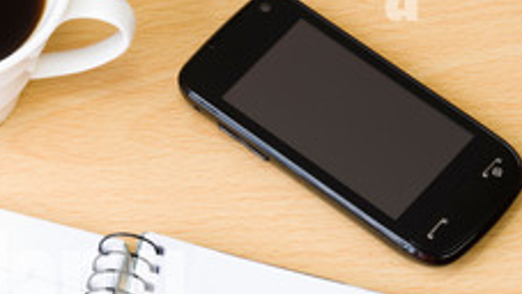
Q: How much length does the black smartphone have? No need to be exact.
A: 10 centimeters
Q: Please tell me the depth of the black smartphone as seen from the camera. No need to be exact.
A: 54 centimeters
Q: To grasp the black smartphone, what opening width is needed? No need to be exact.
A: 4 centimeters
